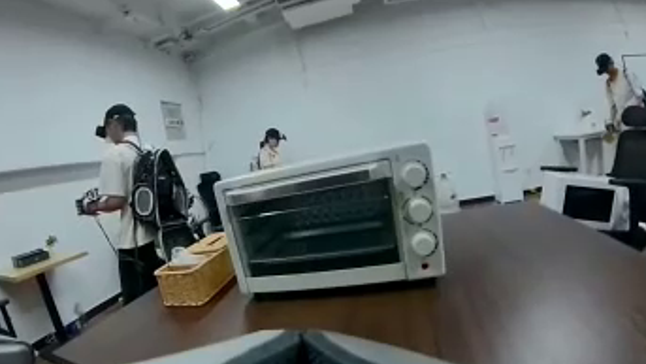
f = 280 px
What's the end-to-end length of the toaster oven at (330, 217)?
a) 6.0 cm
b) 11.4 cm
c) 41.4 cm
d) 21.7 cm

c) 41.4 cm

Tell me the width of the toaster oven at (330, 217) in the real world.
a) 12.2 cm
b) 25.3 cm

b) 25.3 cm

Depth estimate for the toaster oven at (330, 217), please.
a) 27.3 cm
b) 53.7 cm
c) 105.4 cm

b) 53.7 cm

